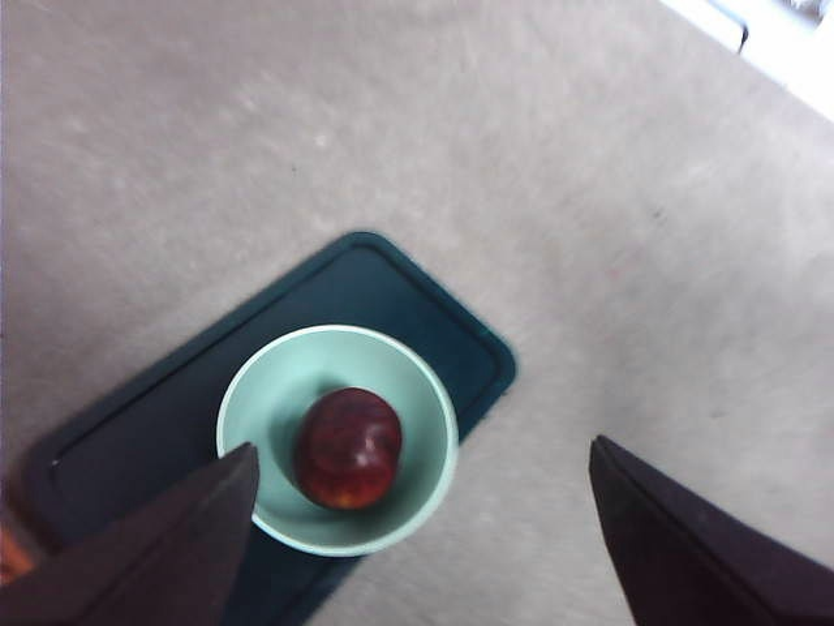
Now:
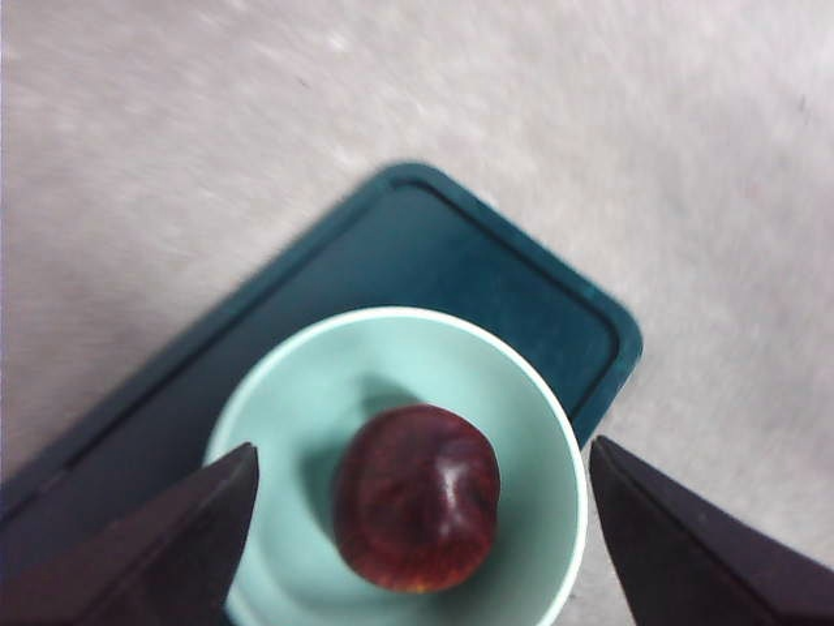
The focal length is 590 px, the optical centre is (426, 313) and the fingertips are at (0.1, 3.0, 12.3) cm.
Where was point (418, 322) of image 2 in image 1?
[358, 336]
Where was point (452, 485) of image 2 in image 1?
[369, 434]
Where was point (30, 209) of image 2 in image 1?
[91, 242]
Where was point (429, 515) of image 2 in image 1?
[353, 451]
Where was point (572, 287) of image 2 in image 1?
[472, 328]
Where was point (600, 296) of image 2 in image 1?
[491, 336]
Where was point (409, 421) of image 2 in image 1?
[347, 396]
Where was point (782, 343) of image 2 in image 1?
[618, 380]
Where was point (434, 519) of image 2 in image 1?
[356, 453]
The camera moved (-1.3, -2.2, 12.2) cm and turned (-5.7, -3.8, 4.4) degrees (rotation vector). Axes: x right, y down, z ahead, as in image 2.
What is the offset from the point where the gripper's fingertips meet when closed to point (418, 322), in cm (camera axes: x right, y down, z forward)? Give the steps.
In image 1: (358, 336)
Lens distortion: small
Corrected for the turn = (358, 336) rotated by (5.7, 3.8, -4.4) degrees = (397, 281)
Disparity in y = 281 - 322 = -41 px
Pixels from centre = 281 - 313 = -32 px
Depth = (focal length · move down - pixels from centre · move ahead) / disparity = (590 · (-2.2) - (-32) · 12.2) / (-41) = (-1298 - (-390.4)) / (-41) = -907.6 / (-41) = 22.1 cm
Right of the camera = (x - centre x) · depth / focal length = (418 - 426) · 22.1 / 590 = -0.3 cm
Down from the camera = (y - centre y) · depth / focal length = (322 - 313) · 22.1 / 590 = 0.3 cm
From the fingertips = (right, down, depth) - fingertips = (-0.3, 0.3, 22.1) - (0.1, 3.0, 12.3) = (-0.4, -2.7, 9.8) cm
Between the fingers? no
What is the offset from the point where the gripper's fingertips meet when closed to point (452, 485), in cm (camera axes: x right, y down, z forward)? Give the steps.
In image 1: (369, 434)
Lens distortion: small
Corrected for the turn = (369, 434) rotated by (5.7, 3.8, -4.4) degrees = (416, 376)
Disparity in y = 376 - 485 = -109 px
Pixels from centre = 376 - 313 = 63 px
Depth = (focal length · move down - pixels from centre · move ahead) / disparity = (590 · (-2.2) - 63 · 12.2) / (-109) = (-1298 - 768.6) / (-109) = -2066.6 / (-109) = 19.0 cm
Right of the camera = (x - centre x) · depth / focal length = (452 - 426) · 19.0 / 590 = 0.8 cm
Down from the camera = (y - centre y) · depth / focal length = (485 - 313) · 19.0 / 590 = 5.5 cm
From the fingertips = (right, down, depth) - fingertips = (0.8, 5.5, 19.0) - (0.1, 3.0, 12.3) = (0.7, 2.5, 6.7) cm
Between the fingers? no
